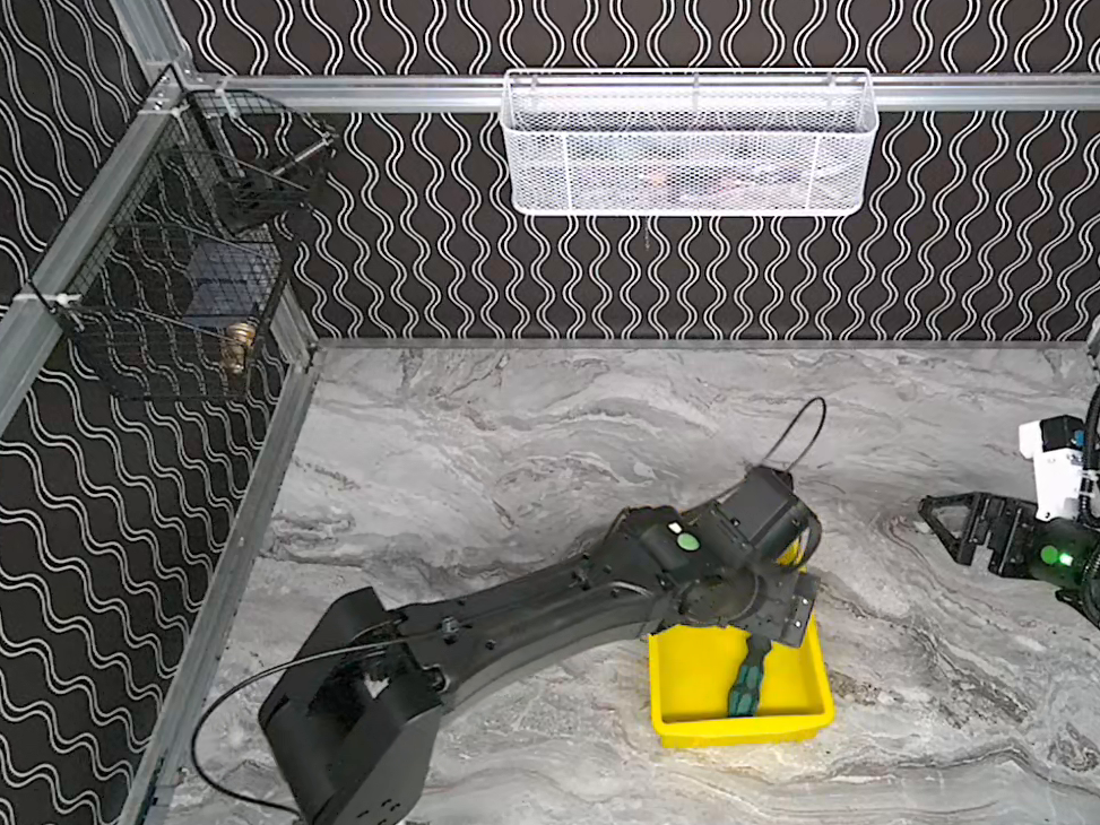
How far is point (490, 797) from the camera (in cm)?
84.5
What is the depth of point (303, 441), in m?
1.12
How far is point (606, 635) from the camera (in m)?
0.56
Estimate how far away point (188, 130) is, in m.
0.92
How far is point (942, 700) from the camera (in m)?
0.90
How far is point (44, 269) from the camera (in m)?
0.73
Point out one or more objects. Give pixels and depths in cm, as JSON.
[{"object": "aluminium back crossbar", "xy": [200, 89], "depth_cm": 92.8}, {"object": "brass item in wire basket", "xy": [237, 335], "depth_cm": 82.9}]
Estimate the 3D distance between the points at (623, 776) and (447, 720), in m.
0.42
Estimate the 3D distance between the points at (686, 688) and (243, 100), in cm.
80.9
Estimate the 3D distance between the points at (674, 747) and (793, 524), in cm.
34.3
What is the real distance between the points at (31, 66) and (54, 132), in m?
0.06
